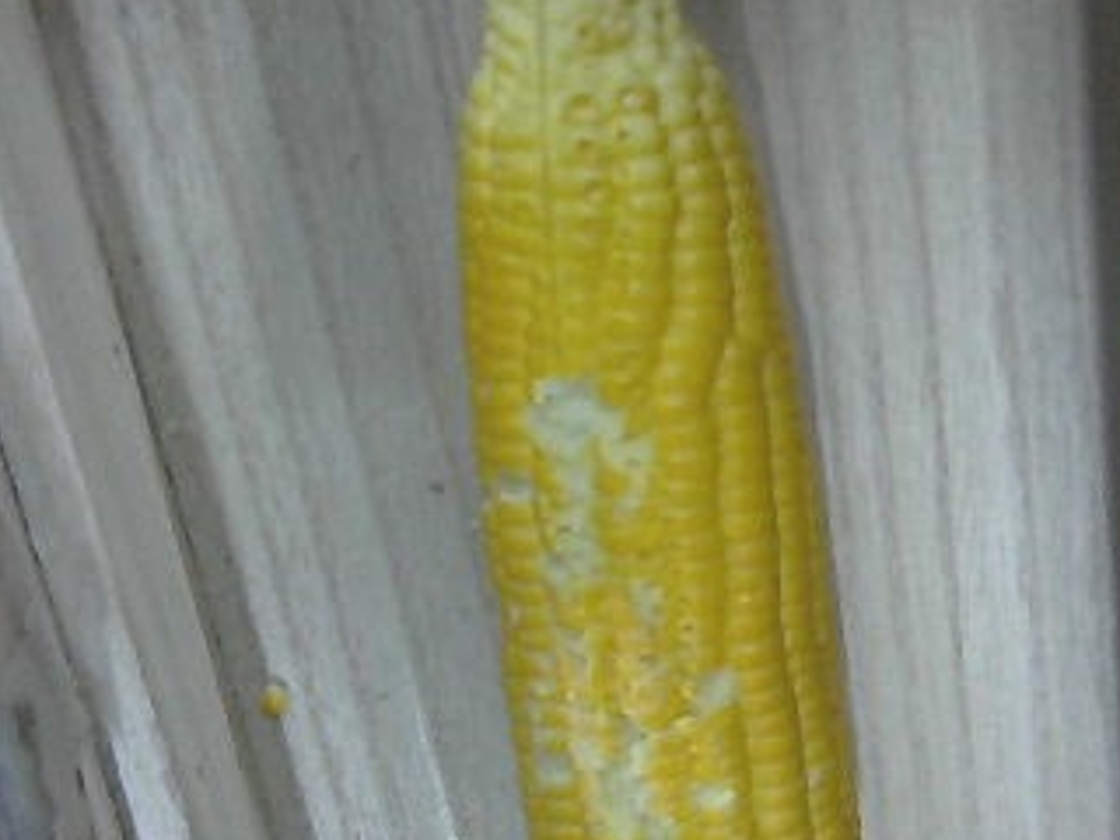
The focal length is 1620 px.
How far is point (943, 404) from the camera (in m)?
0.287
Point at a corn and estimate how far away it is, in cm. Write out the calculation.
Position in the image: (642, 435)
Opposite edges: (484, 479), (806, 434)
Apparent size = √((806 − 484)² + (479 − 434)²) = 325 px
Real size ≈ 4.9 cm
Depth = focal length × real size / apparent size = 1620 × 4.9 / 325 = 24.4 cm
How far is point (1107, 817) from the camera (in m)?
0.317
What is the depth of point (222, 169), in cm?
26.8
